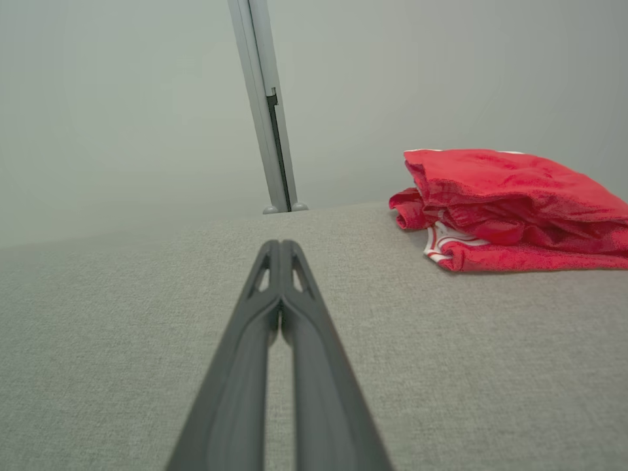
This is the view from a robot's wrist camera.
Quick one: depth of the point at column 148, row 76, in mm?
604 mm
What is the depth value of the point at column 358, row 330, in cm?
24.4 cm
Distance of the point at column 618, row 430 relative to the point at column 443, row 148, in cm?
58.1 cm
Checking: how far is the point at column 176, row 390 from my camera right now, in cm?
21.3 cm
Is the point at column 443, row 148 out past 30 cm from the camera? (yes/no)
Yes
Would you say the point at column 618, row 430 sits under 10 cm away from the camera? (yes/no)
No
